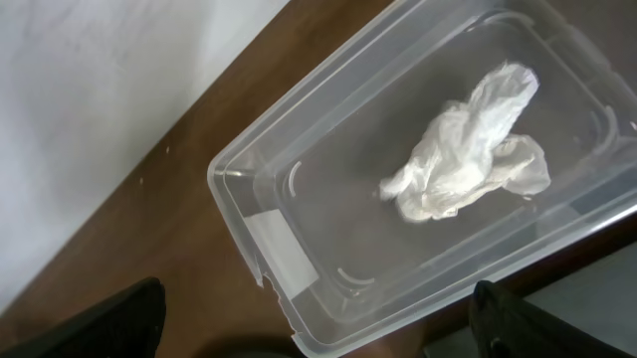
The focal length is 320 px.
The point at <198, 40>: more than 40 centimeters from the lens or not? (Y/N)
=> N
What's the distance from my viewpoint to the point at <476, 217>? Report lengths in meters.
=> Around 0.293 meters.
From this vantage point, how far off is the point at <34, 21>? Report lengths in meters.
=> 0.231 meters, roughly.
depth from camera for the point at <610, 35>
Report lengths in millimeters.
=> I'd estimate 259 millimeters.
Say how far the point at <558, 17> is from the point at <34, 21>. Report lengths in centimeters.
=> Around 41.3 centimeters, point to point.
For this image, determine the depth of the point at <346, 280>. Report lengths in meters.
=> About 0.335 meters from the camera.
